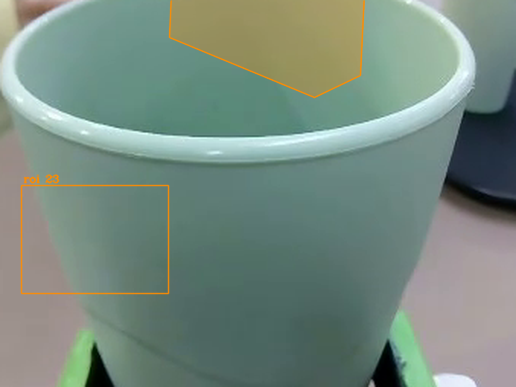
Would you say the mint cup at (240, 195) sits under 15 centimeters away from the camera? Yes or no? yes
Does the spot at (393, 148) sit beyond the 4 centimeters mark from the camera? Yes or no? yes
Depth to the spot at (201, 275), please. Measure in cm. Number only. 7.0
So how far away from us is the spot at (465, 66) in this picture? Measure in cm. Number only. 7.8
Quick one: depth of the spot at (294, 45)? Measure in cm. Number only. 11.9
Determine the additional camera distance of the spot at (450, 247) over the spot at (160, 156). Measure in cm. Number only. 23.8
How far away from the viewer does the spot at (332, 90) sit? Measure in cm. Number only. 12.0
